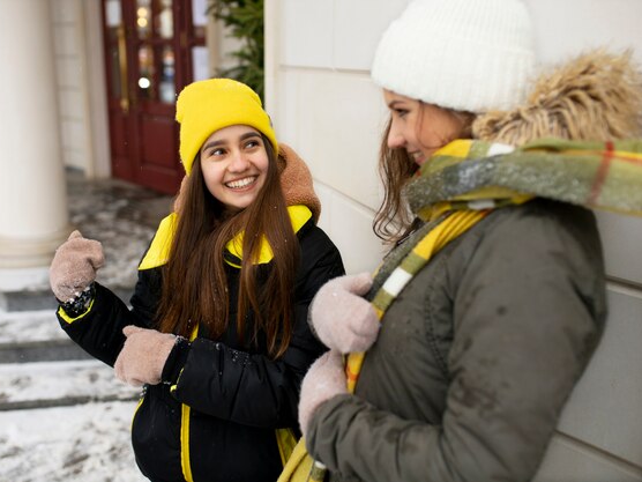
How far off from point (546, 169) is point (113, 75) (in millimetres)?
7883

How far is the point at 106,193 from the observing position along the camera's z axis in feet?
24.3

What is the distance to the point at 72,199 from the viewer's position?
705 centimetres

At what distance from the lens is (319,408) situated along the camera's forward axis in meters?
1.13

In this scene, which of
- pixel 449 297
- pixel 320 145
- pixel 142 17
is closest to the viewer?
pixel 449 297

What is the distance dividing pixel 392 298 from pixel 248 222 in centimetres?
61

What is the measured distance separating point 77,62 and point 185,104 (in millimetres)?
7183

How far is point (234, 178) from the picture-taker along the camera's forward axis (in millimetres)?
1644

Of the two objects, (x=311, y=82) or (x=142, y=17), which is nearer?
(x=311, y=82)

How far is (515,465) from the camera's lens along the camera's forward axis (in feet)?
2.98

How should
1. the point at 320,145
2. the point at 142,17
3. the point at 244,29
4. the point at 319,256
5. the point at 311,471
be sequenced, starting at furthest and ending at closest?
1. the point at 142,17
2. the point at 244,29
3. the point at 320,145
4. the point at 319,256
5. the point at 311,471

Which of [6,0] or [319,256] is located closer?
[319,256]

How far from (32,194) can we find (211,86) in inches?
138

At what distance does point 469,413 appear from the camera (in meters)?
0.92

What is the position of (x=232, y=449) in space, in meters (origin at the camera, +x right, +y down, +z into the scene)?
(-0.23, 0.55, 1.63)

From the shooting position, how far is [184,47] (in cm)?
663

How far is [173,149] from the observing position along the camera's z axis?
7226 mm

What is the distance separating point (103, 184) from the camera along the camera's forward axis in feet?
26.1

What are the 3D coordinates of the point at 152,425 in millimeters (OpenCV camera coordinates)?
(-461, 507, 1688)

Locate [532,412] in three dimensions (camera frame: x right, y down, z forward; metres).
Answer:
(0.30, 0.24, 0.89)

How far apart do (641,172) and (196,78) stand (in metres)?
6.22

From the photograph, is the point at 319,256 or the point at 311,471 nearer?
the point at 311,471

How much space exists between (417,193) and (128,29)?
7190mm
